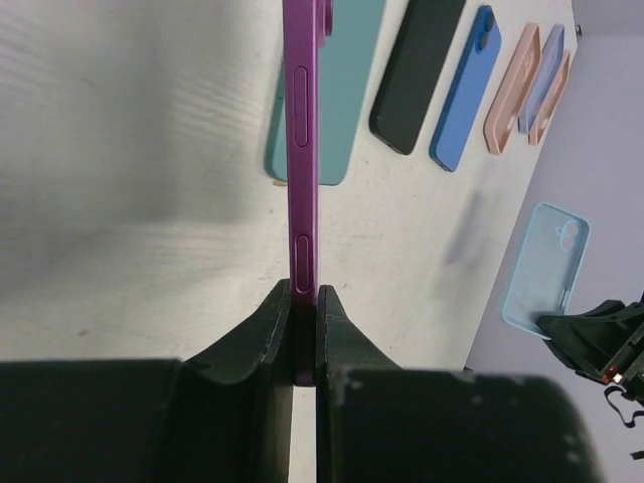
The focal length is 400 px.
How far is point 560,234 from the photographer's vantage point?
18.02 inches

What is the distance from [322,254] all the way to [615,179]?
73.0cm

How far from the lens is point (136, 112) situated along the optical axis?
15.3 cm

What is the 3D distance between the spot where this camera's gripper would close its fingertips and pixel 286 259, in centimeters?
10.8

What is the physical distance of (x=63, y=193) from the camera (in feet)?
0.467

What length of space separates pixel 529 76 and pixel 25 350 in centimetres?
60.8

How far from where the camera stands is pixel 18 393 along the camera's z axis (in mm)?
33

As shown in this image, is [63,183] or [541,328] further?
[541,328]

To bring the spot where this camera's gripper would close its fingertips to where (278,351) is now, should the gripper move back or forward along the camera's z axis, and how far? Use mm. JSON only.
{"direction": "back", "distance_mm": 63}

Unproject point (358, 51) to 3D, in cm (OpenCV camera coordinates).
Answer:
(2.3, -11.6, 23.5)

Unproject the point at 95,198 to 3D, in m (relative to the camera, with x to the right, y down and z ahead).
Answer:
(-0.087, -0.018, 0.152)

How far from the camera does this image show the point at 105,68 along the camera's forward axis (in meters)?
0.140

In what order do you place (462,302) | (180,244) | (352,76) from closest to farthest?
(180,244) < (352,76) < (462,302)

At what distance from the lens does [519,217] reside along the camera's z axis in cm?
83.0

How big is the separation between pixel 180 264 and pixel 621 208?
2.752ft

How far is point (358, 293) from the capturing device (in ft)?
1.157

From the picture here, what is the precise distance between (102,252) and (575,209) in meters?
0.861

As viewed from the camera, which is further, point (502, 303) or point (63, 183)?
point (502, 303)

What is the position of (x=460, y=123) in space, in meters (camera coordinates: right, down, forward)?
(0.139, -0.121, 0.389)

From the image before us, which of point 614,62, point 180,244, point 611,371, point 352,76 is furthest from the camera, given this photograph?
point 614,62

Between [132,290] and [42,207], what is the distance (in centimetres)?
5.2

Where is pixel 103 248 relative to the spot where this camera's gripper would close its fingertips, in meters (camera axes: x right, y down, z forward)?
(-0.083, -0.016, 0.011)

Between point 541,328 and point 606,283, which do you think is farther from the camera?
point 606,283

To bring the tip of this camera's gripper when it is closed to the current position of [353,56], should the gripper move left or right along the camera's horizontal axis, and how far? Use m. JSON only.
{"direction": "right", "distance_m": 0.025}

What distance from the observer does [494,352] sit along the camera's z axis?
0.877 meters

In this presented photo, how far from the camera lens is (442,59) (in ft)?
1.042

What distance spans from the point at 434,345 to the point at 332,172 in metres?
0.438
